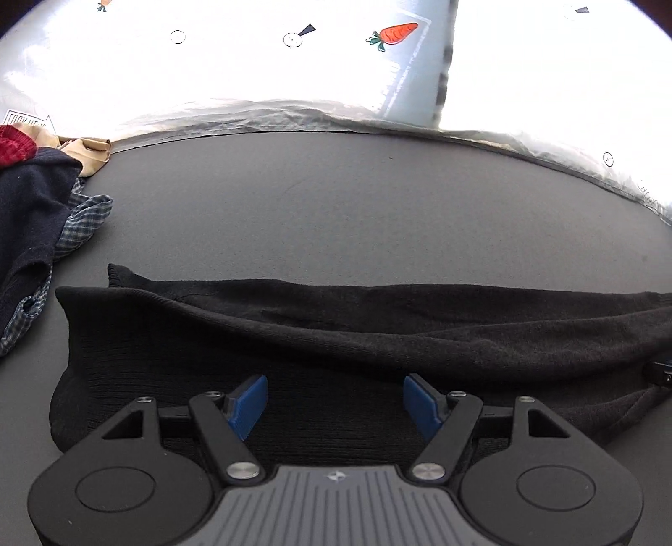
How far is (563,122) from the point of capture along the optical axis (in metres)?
0.342

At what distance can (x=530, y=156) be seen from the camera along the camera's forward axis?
39.8 cm

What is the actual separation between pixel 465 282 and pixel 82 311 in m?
0.309

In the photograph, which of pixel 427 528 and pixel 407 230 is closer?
pixel 427 528

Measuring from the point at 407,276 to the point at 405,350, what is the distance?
100mm

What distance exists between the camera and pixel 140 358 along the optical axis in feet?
0.579

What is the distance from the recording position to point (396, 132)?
418mm

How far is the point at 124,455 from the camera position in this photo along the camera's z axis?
0.185 ft

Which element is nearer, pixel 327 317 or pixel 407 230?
pixel 327 317

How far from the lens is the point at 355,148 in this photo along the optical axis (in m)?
0.391

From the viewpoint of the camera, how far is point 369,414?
0.534 feet

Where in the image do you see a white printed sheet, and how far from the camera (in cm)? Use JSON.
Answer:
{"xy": [294, 75], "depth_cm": 37.9}

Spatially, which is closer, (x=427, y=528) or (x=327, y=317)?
(x=427, y=528)

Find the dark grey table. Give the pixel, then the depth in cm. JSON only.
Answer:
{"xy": [336, 201], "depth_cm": 31.6}

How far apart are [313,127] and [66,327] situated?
426 mm

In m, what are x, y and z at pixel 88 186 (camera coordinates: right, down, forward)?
(-0.426, -0.202, 0.387)

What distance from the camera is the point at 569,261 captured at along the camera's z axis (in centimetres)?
27.2

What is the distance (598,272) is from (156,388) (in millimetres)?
434

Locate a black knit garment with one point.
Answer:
[336,336]

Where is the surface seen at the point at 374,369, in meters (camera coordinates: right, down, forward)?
(0.022, 0.037, 0.170)
